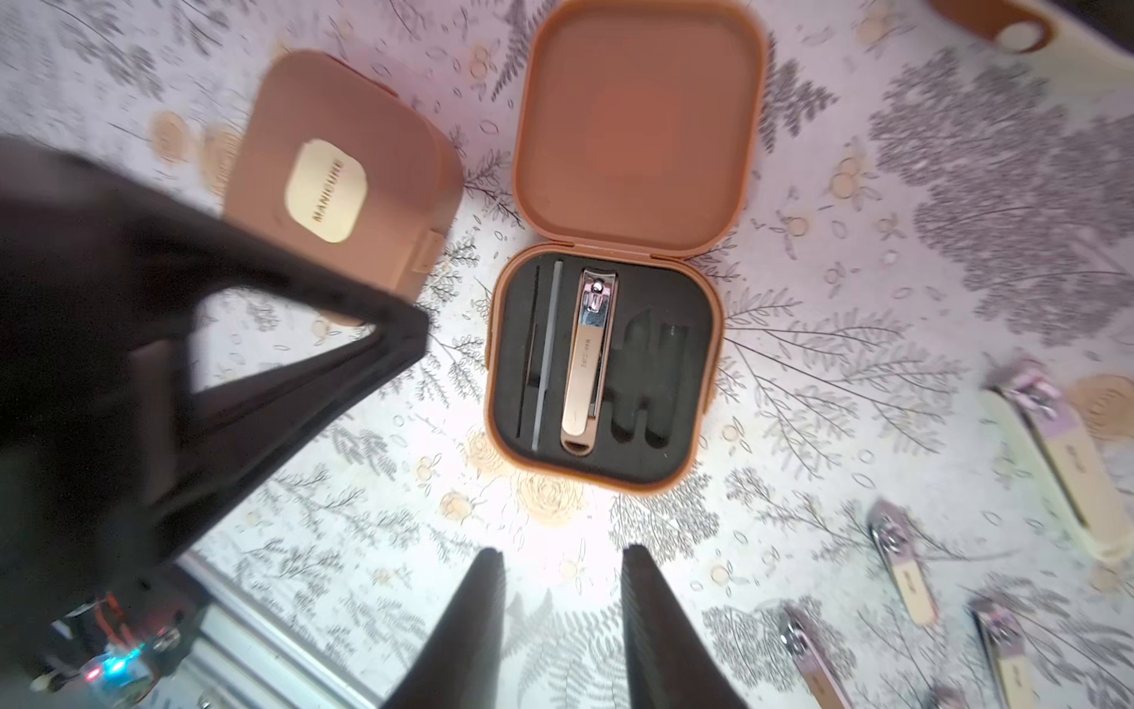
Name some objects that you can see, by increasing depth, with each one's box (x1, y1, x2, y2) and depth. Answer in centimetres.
1. metal nail file: [972, 600, 1037, 709], 18.0 cm
2. open brown manicure case: [485, 0, 767, 492], 18.7 cm
3. metal nail file: [867, 500, 938, 626], 18.7 cm
4. gold nail clipper: [561, 269, 617, 456], 19.5 cm
5. metal nail file: [781, 609, 852, 709], 20.2 cm

